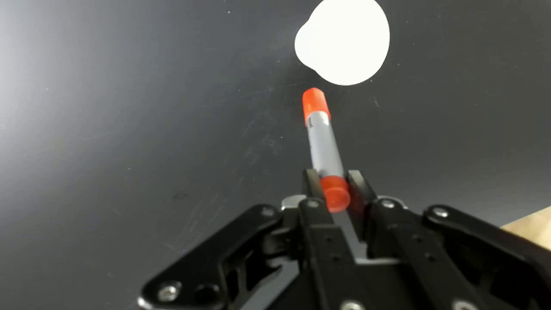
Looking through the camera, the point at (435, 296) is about 7 cm away.
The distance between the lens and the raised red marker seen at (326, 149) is 19 cm.
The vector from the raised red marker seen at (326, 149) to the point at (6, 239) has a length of 47 cm.
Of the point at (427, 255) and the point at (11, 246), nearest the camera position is the point at (427, 255).
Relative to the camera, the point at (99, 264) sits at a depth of 46 cm.
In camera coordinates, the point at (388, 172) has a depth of 51 cm.
